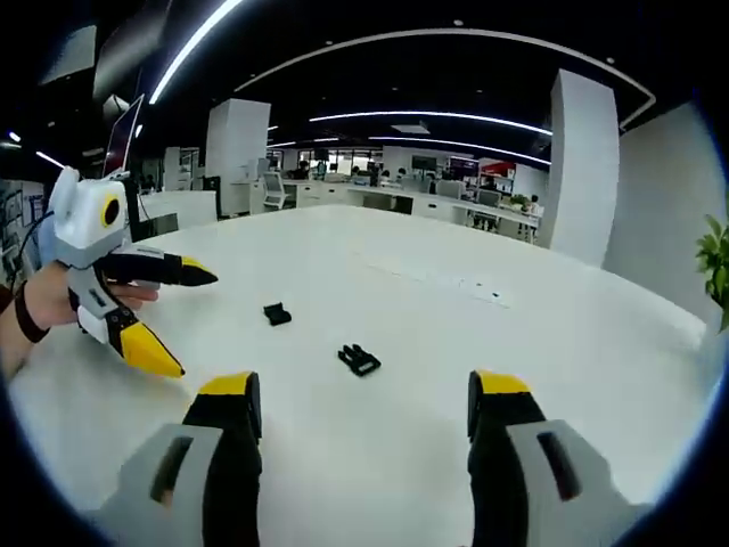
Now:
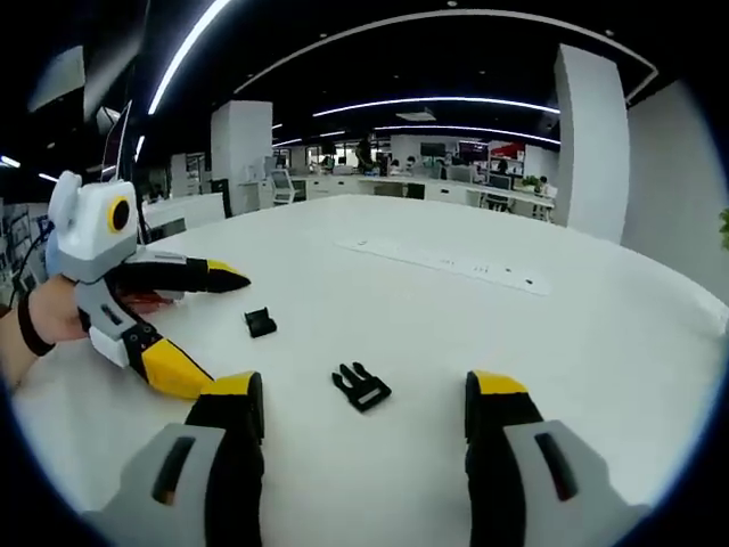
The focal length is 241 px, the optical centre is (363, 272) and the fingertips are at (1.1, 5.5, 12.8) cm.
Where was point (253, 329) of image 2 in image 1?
[273, 319]
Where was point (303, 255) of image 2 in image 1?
[298, 262]
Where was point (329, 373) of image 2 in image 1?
[334, 351]
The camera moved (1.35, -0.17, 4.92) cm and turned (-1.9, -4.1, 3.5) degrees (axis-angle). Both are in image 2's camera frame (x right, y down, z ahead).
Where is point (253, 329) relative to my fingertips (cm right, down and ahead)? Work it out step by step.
Match in image 1: (273, 319)
Lens distortion: too large to triangulate
Depth ≈ 15.4 cm
Right of the camera ≈ -7.8 cm
Down from the camera ≈ 4.1 cm
From the fingertips = (right, down, depth) - fingertips = (-7.8, 4.1, 15.4) - (1.1, 5.5, 12.8) = (-8.9, -1.4, 2.6) cm
Between the fingers? no
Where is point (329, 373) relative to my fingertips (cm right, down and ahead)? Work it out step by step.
Match in image 1: (334, 351)
Lens distortion: small
With the camera's turn undone = (334, 351) rotated by (1.9, 4.1, -3.5) degrees = (356, 343)
Disparity in y = 343 - 373 = -30 px
Pixels from centre = 343 - 272 = 71 px
Depth = (focal length * move down - pixels from centre * move ahead) / disparity = (241 * (-0.17) - 71 * 4.92) / (-30) = (-40.97 - 349.32) / (-30) = -390.29 / (-30) = 13.0 cm
Right of the camera ≈ -2.0 cm
Down from the camera ≈ 5.9 cm
From the fingertips = (right, down, depth) - fingertips = (-2.0, 5.9, 13.0) - (1.1, 5.5, 12.8) = (-3.1, 0.4, 0.2) cm
Between the fingers? maybe
